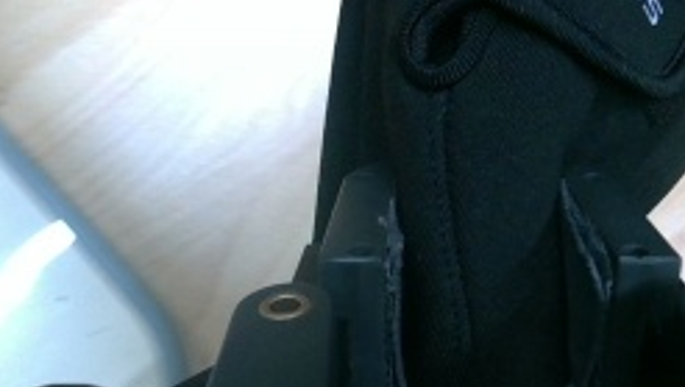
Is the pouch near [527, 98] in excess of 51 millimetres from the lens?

yes

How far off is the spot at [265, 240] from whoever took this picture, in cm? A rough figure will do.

25

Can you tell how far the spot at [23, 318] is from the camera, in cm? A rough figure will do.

24

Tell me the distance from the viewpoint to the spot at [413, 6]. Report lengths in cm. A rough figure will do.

9

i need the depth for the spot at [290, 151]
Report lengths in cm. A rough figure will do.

26

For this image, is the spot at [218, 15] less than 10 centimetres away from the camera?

no

